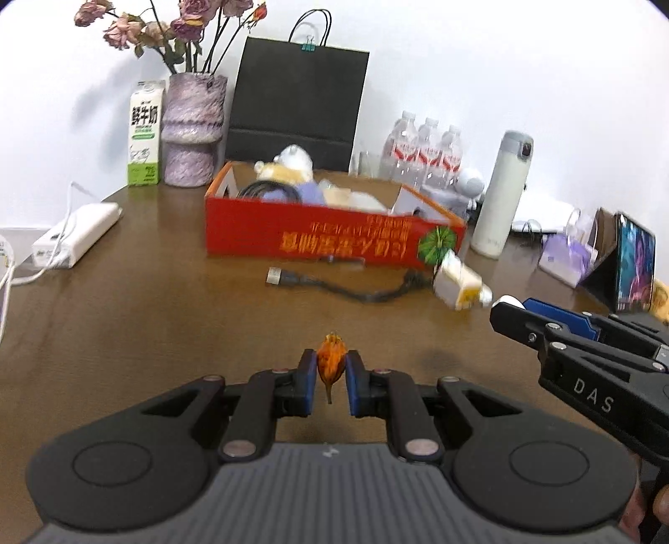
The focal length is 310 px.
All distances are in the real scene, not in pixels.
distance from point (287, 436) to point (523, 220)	0.806 m
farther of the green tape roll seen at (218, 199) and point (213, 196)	Not in this picture
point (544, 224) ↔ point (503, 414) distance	0.875 m
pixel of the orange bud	(331, 360)
